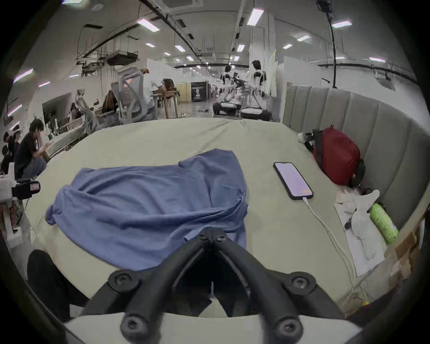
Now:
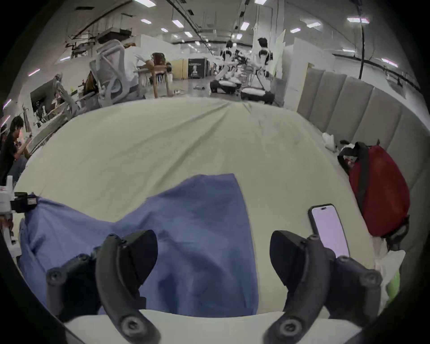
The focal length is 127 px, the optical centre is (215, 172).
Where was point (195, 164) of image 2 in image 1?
[211, 149]
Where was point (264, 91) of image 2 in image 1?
[261, 110]
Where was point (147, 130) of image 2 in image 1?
[177, 136]
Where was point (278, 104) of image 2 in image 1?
[274, 120]
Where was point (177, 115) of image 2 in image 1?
[194, 128]
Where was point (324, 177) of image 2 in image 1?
[291, 155]
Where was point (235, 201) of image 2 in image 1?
[232, 158]
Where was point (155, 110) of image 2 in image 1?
[177, 126]
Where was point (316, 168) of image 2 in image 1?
[285, 151]
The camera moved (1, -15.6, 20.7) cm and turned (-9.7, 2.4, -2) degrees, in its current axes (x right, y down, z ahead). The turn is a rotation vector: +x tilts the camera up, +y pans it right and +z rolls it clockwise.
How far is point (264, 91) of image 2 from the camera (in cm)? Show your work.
In image 1: (261, 110)
Lens distortion: too large to triangulate
Estimated depth ≈ 211.9 cm
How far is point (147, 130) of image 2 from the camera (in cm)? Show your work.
In image 1: (177, 136)
Lens distortion: too large to triangulate
Estimated depth ≈ 35.8 cm
